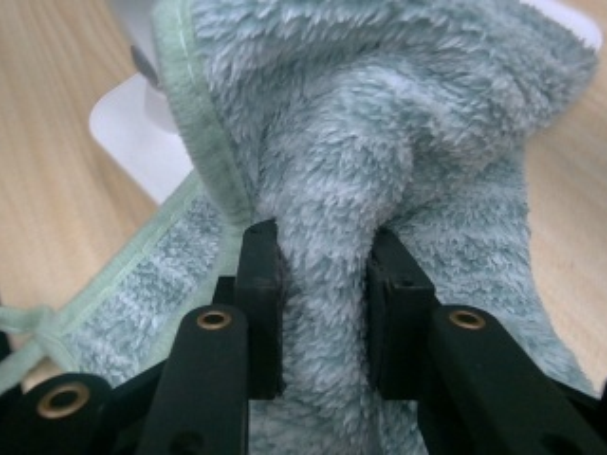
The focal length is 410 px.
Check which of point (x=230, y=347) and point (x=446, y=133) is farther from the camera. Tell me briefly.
I'd go with point (x=446, y=133).
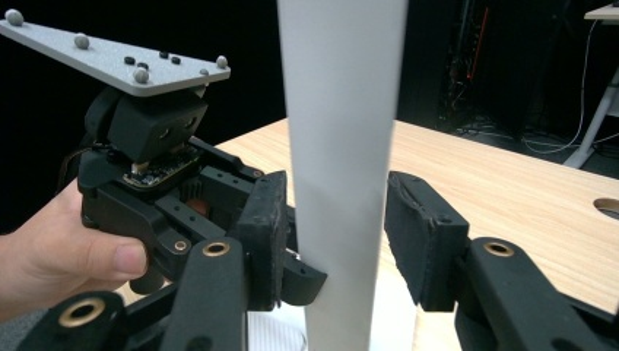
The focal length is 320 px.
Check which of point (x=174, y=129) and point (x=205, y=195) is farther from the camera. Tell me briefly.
I'd go with point (x=205, y=195).
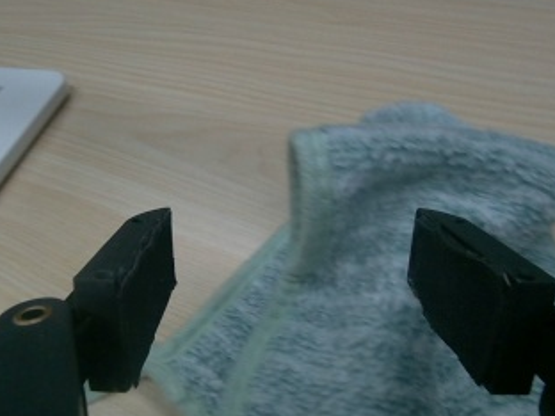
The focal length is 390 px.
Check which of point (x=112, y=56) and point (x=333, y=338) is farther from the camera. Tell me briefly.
I'd go with point (x=112, y=56).
